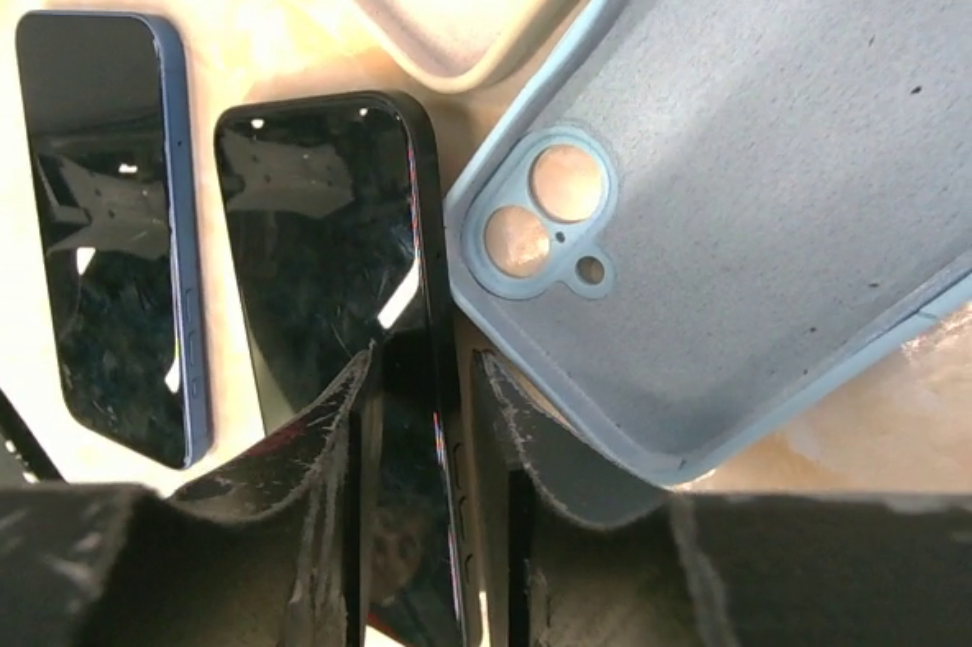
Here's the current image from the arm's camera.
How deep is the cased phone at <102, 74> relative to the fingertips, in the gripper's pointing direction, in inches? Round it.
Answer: around 3 inches
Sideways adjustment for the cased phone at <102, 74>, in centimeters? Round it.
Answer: left by 10 centimeters
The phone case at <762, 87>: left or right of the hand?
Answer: right
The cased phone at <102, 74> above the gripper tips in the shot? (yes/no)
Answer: yes
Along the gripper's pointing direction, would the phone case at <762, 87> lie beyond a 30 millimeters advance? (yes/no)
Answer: no
